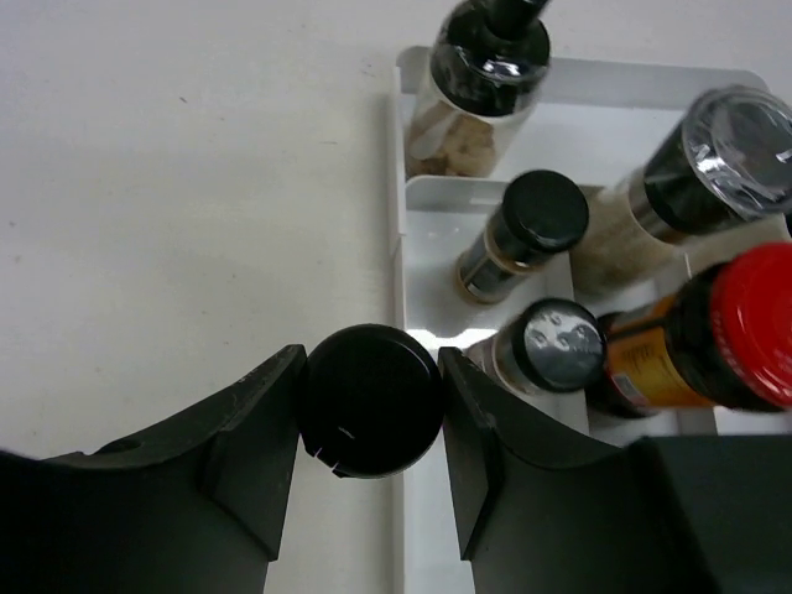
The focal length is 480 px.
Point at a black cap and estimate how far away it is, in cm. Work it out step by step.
Pixel: (369, 415)
Edge pixels: (370, 324), (370, 477)
Apparent size = 477 - 324 = 153 px
Real size ~ 4.0 cm
Distance = focal length * real size / apparent size = 480 * 4.0 / 153 = 12.5 cm
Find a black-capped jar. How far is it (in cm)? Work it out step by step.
Pixel: (540, 219)
Edge pixels: (496, 210), (540, 267)
Apparent size = sqrt((540 - 496)**2 + (267 - 210)**2) = 72 px
Real size ~ 3.5 cm
Distance = focal length * real size / apparent size = 480 * 3.5 / 72 = 23.3 cm
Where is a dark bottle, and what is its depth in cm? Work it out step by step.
Pixel: (488, 64)
Edge pixels: (426, 72), (533, 105)
Apparent size = sqrt((533 - 426)**2 + (105 - 72)**2) = 112 px
Real size ~ 5.8 cm
Distance = focal length * real size / apparent size = 480 * 5.8 / 112 = 24.9 cm
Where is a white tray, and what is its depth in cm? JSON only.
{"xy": [603, 114], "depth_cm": 36.5}
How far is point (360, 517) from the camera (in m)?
0.275
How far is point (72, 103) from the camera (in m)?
0.323
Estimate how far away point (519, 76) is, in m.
0.232
